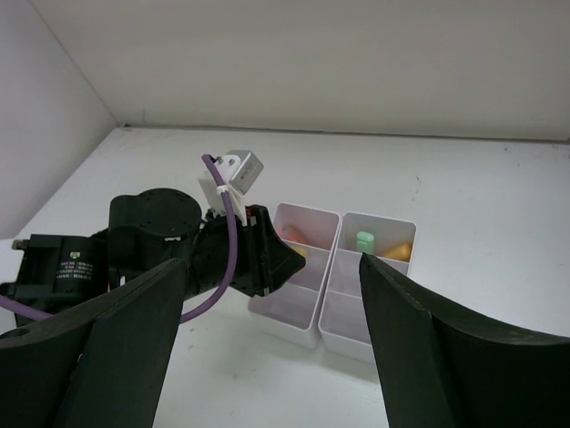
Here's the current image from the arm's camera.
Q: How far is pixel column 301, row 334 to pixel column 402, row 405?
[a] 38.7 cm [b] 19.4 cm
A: [a]
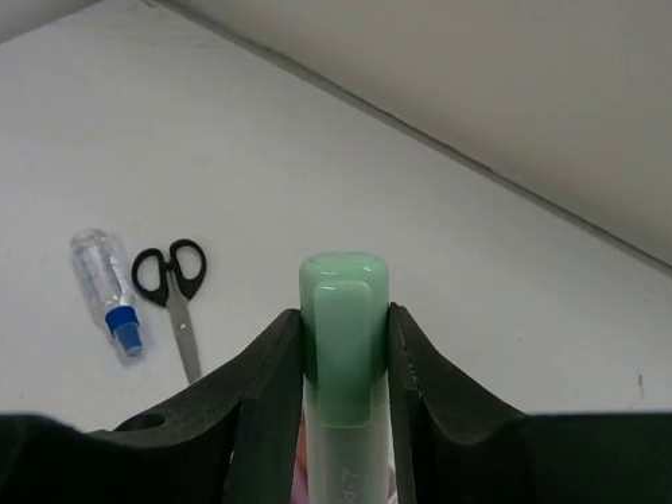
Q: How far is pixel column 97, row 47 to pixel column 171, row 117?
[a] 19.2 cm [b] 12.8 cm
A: [a]
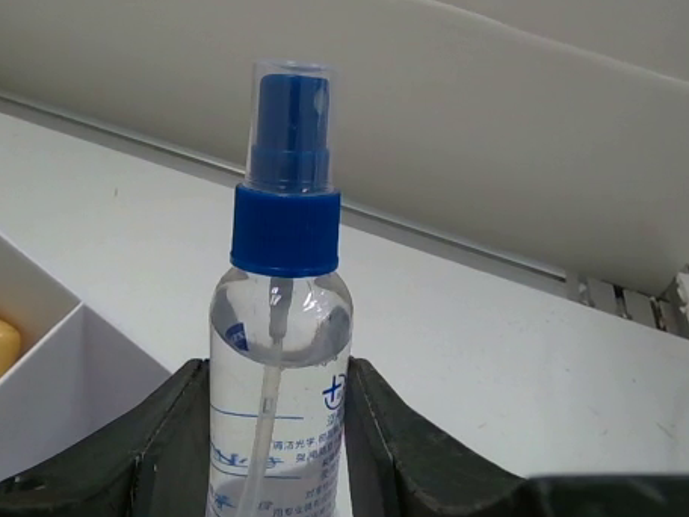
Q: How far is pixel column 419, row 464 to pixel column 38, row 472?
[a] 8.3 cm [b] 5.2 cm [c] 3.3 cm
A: [b]
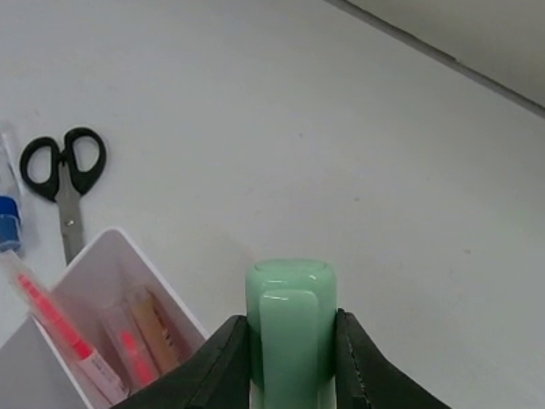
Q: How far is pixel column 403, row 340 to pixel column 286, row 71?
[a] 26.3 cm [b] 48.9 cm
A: [a]
